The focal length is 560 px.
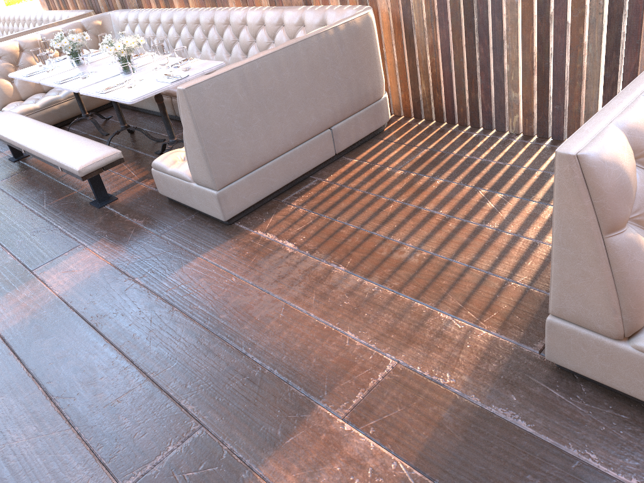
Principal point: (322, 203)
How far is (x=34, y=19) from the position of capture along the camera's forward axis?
321 inches

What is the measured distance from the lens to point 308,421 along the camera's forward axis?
76.9 inches

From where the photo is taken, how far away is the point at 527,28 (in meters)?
3.25

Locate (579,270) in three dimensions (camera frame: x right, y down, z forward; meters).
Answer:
(0.77, 0.20, 1.67)

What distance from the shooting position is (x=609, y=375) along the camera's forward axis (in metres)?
1.76

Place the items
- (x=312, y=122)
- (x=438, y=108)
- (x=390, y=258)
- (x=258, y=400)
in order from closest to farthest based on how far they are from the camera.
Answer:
1. (x=258, y=400)
2. (x=390, y=258)
3. (x=312, y=122)
4. (x=438, y=108)

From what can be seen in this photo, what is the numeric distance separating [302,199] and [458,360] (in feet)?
5.23

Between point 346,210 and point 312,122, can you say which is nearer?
point 346,210

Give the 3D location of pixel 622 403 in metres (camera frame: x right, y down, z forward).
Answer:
(0.97, 0.64, 1.79)

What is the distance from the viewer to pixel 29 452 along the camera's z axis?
207 centimetres

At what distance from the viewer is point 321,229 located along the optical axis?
306 cm

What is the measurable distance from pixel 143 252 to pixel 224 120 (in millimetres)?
895

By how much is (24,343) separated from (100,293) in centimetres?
41

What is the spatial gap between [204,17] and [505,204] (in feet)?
11.3

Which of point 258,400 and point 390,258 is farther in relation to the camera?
point 390,258

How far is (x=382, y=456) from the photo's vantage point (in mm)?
1783

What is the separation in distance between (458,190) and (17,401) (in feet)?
7.82

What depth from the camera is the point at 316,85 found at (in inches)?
137

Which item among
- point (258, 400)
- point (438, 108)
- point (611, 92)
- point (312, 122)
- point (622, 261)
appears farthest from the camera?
point (438, 108)

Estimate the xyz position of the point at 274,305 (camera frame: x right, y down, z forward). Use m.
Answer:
(-0.22, 0.47, 2.55)

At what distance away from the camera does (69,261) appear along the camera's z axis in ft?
10.7

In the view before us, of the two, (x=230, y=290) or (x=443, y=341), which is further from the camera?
(x=230, y=290)

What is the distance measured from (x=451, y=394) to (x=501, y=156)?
6.13 feet
